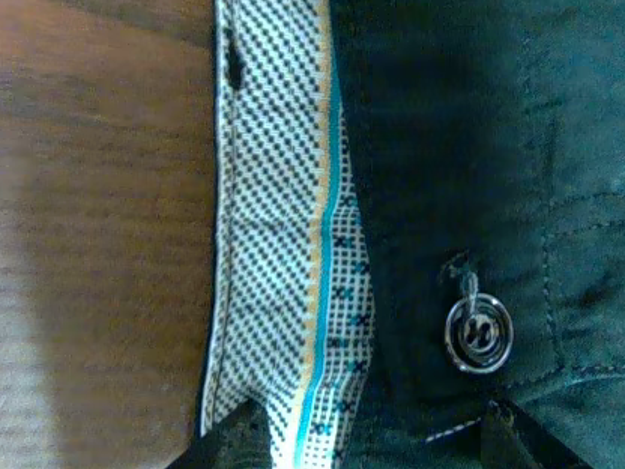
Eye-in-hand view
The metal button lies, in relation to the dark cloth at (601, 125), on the left side of it in the image.
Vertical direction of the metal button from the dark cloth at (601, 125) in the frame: down
